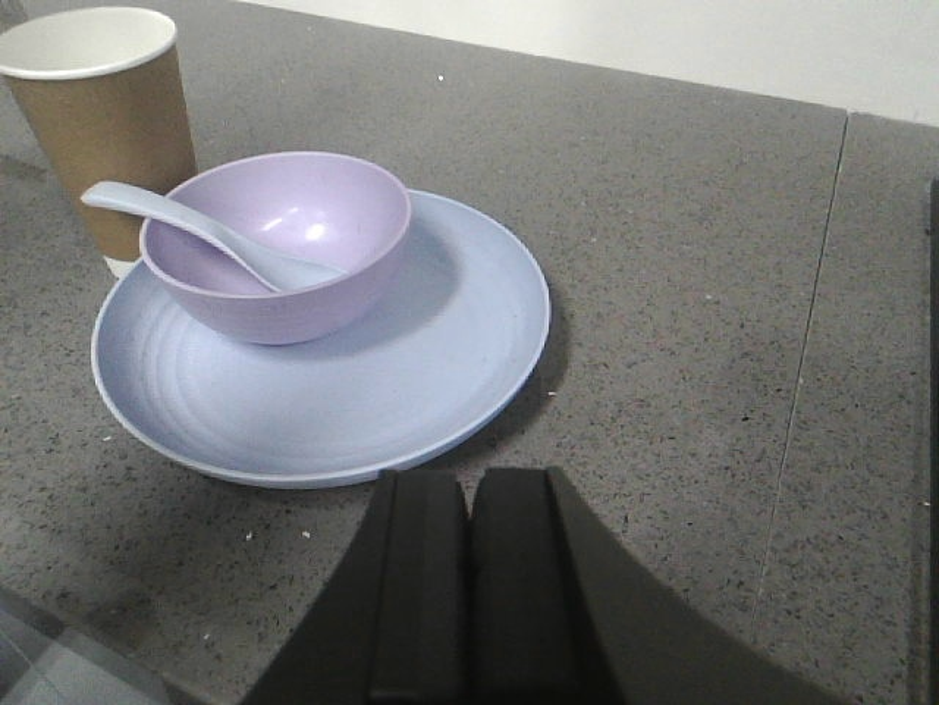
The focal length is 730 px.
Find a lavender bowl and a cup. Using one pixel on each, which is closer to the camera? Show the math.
Lavender bowl: pixel (330, 209), depth ≈ 41.7 cm
Cup: pixel (93, 74), depth ≈ 33.5 cm
Depths: 33.5 < 41.7
Closer to the camera: cup
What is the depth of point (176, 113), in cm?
38.3
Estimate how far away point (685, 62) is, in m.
0.631
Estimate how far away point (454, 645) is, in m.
0.076
